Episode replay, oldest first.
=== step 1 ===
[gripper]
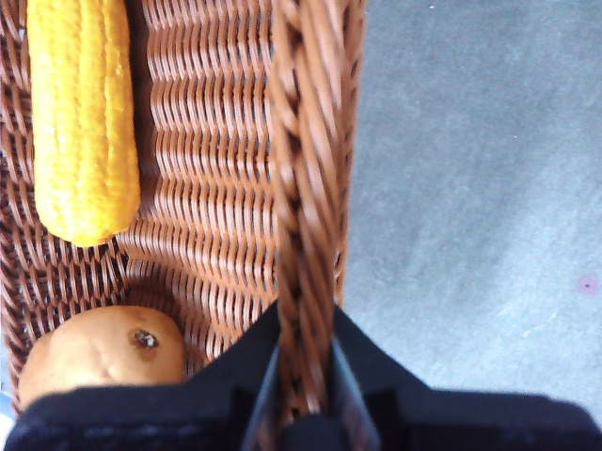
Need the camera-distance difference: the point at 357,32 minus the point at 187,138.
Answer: -9.7 cm
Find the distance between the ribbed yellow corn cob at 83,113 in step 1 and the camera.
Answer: 18.1 cm
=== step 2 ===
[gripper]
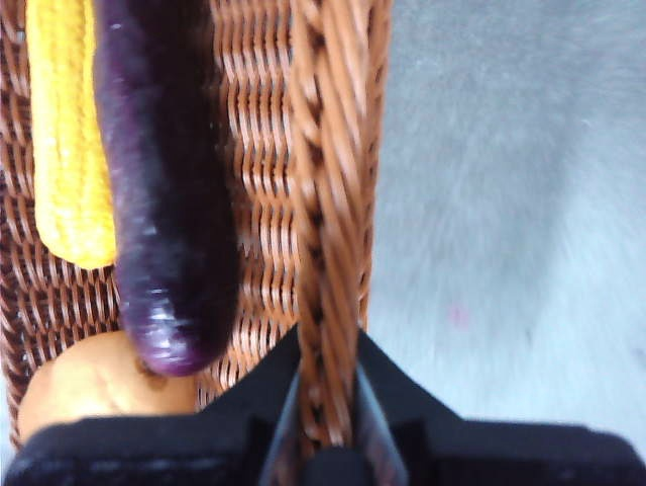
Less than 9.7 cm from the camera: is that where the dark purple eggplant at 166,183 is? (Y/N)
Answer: N
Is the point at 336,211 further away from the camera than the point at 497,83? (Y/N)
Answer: N
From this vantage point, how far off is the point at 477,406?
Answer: 26.0 cm
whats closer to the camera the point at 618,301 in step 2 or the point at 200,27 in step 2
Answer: the point at 200,27 in step 2
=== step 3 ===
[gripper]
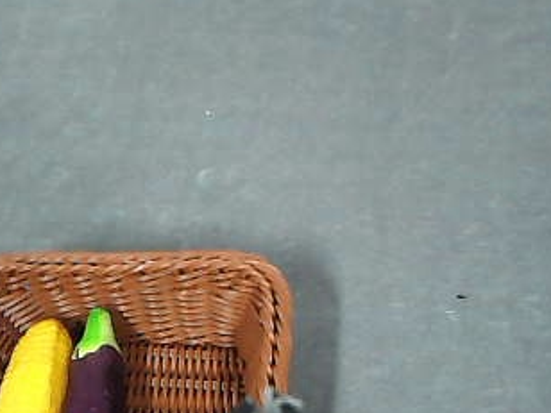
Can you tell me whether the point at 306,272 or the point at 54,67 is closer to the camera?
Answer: the point at 306,272
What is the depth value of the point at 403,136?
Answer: 55.1 cm
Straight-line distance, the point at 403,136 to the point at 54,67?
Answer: 27.2 cm
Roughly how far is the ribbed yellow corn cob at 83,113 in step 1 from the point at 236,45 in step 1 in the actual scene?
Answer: 7.2 cm
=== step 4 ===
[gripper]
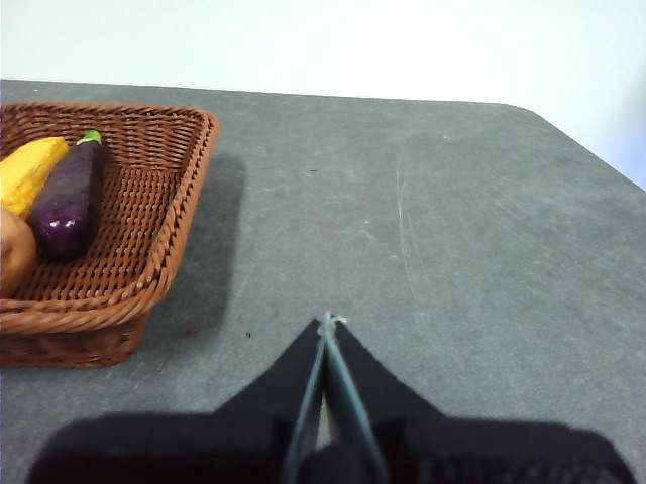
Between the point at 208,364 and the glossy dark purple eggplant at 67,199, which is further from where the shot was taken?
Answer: the glossy dark purple eggplant at 67,199
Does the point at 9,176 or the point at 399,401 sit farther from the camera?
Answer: the point at 9,176
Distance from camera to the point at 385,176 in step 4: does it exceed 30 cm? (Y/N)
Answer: Y
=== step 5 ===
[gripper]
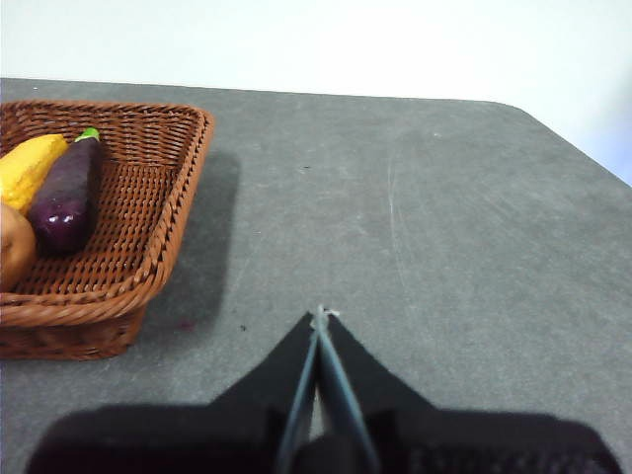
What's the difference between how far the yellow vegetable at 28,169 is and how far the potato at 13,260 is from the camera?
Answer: 8.3 cm
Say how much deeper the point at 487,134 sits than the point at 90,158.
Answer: 26.9 cm
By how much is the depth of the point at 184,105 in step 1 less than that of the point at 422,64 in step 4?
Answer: 50.6 cm
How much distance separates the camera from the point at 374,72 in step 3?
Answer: 58.6 cm
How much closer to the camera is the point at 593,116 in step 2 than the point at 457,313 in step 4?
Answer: 9.2 cm
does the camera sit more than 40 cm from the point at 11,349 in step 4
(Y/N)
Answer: N
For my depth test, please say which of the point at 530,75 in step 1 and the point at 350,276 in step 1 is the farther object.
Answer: the point at 350,276 in step 1
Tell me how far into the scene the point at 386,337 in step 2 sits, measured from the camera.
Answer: 27.1 cm
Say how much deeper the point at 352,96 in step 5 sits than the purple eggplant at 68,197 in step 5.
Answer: 42.7 cm
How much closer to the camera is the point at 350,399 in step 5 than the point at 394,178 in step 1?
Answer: 18.6 cm
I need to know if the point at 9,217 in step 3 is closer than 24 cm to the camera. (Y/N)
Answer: N
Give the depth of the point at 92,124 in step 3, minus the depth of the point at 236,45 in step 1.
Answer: 41.7 cm
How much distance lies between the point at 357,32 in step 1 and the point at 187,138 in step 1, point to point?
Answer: 11.7 cm
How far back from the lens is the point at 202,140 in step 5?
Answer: 37.0 cm
